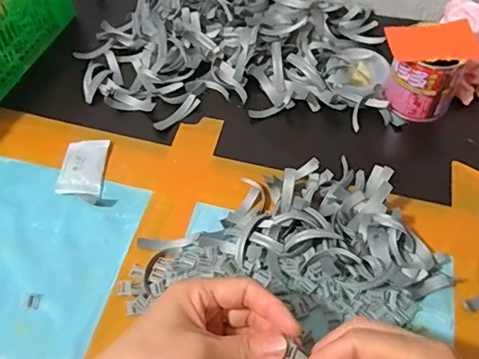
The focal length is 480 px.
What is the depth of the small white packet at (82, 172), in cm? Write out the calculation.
Endpoints: (105, 139), (92, 204)
Physical size ≈ 6.2 cm
Apparent size = sqrt((105 - 92)^2 + (204 - 139)^2) = 66 px
Distance = focal length * physical size / apparent size = 480 * 6.2 / 66 = 45.1 cm
